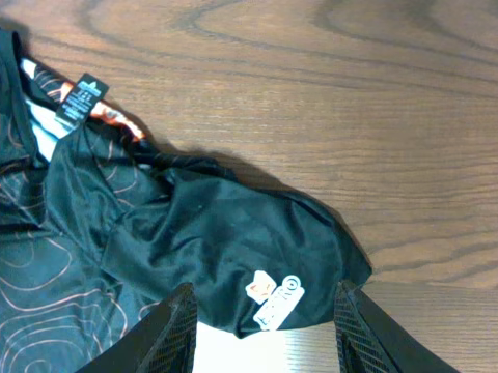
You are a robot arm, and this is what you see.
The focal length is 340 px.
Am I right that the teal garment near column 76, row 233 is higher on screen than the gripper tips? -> yes
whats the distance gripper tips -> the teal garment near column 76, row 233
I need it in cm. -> approx. 30.9 cm
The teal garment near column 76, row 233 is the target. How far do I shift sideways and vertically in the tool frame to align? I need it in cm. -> 19.1 cm left and 11.4 cm down
